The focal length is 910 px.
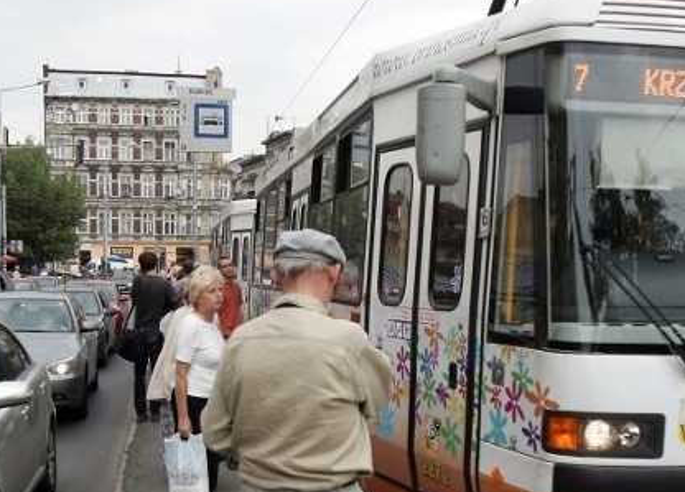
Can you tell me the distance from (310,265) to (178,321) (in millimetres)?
2936

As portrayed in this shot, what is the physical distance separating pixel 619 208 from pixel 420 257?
1379 millimetres

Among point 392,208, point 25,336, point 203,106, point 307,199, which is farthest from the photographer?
point 203,106

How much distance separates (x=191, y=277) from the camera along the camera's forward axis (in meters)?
5.93

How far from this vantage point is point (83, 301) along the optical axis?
16782mm

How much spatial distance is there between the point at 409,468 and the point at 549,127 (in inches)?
89.4

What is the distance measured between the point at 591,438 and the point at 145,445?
603 centimetres

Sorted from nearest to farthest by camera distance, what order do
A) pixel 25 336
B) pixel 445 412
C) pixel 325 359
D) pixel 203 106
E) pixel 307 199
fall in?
1. pixel 325 359
2. pixel 445 412
3. pixel 307 199
4. pixel 25 336
5. pixel 203 106

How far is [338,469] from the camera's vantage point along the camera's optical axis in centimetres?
284

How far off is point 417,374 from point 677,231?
1.73 metres

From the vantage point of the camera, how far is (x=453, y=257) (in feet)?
17.3

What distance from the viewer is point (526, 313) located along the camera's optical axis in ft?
15.1

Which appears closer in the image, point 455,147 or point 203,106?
point 455,147

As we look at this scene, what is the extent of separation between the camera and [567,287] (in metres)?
4.45

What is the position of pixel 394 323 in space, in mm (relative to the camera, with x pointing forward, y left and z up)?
(5979, -332, -511)

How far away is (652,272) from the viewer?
14.9 feet

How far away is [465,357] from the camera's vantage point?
5.07 metres

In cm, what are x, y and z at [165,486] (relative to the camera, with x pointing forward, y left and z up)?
(738, 148, -202)

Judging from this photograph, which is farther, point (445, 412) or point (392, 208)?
point (392, 208)

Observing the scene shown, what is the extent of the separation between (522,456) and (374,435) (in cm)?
175

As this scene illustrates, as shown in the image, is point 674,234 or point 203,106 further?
point 203,106

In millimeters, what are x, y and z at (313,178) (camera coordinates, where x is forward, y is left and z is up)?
(9103, 298, 661)

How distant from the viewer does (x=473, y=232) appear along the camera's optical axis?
504 cm
